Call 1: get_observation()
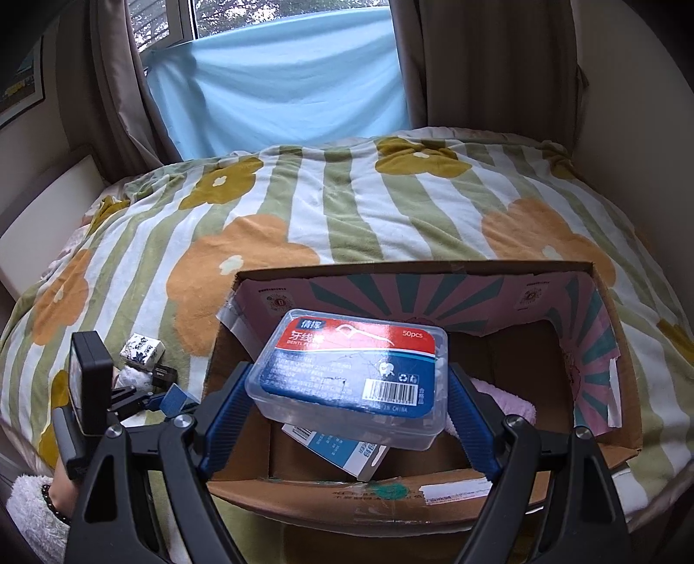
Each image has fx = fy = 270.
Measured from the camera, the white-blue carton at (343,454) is 18.5 cm away.
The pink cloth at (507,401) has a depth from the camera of 17.0 cm.
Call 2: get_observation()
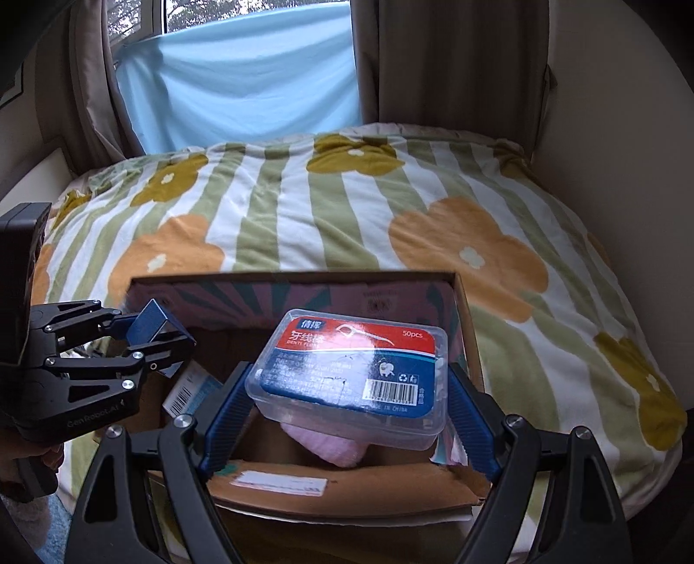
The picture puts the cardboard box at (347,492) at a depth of 14.1 cm.
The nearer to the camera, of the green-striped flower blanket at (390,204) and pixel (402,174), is the green-striped flower blanket at (390,204).
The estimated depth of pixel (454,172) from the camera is 57.8 cm.
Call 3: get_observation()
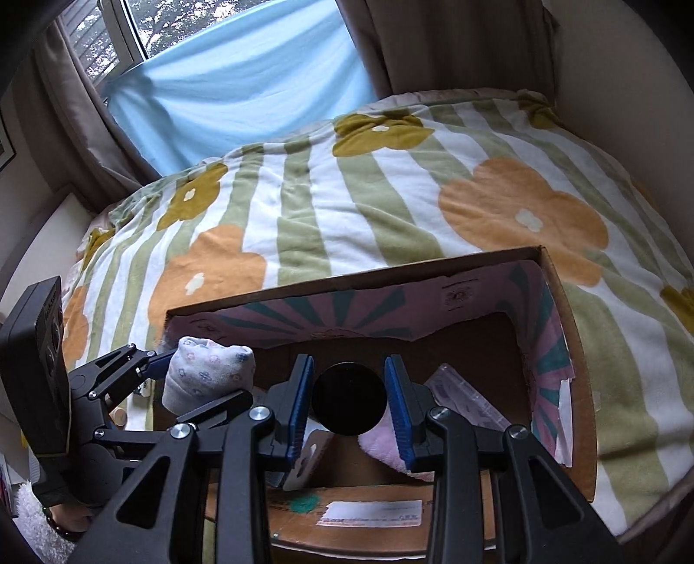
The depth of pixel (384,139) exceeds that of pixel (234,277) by 14.1 cm.
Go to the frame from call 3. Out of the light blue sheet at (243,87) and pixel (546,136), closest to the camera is pixel (546,136).
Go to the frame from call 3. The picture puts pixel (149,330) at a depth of 37.5 cm.
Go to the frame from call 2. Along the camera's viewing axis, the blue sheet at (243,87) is 76.8 cm out.
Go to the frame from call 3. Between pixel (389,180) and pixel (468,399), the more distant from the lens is pixel (389,180).
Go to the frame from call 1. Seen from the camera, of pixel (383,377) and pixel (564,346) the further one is pixel (564,346).
